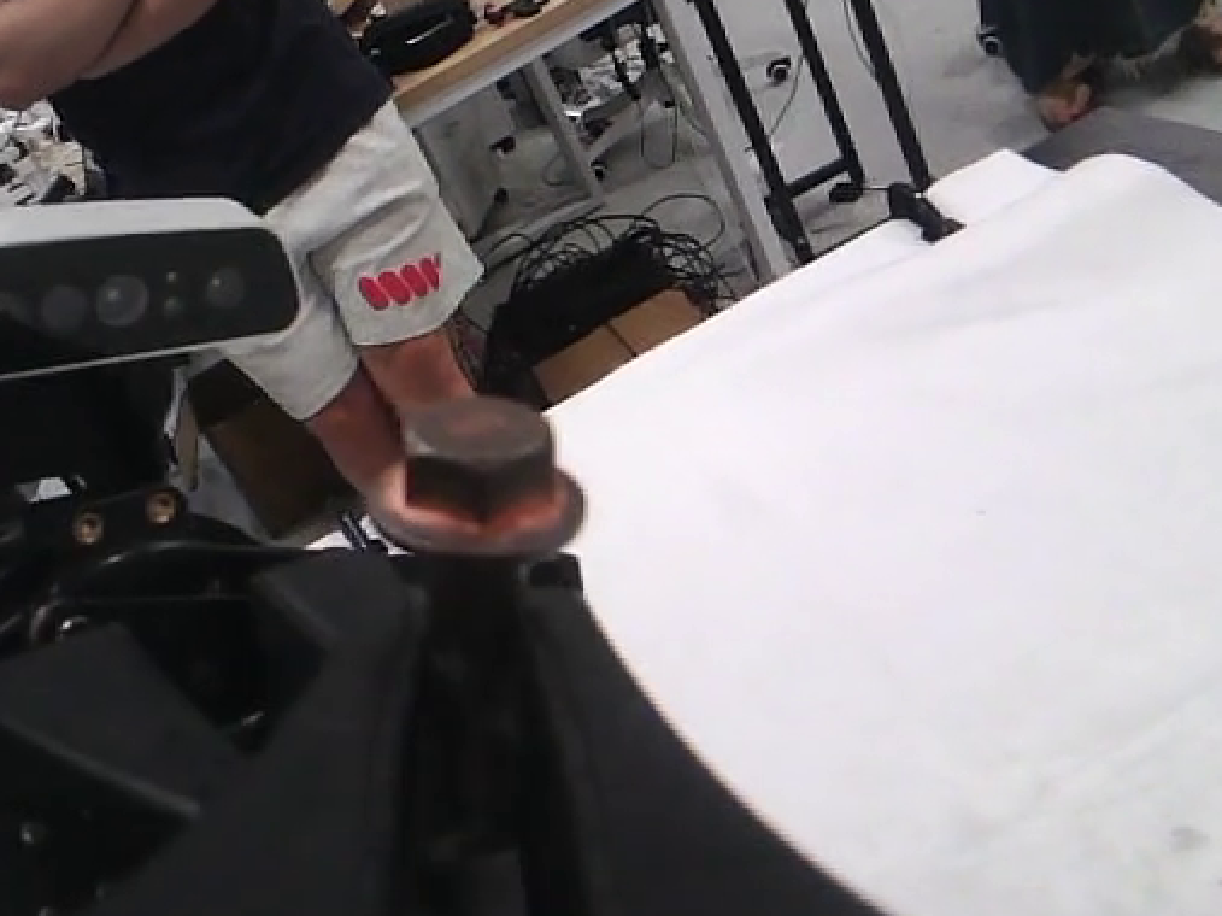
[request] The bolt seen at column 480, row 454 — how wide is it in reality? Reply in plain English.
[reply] The width across the bolt seen at column 480, row 454 works out to 12 mm.
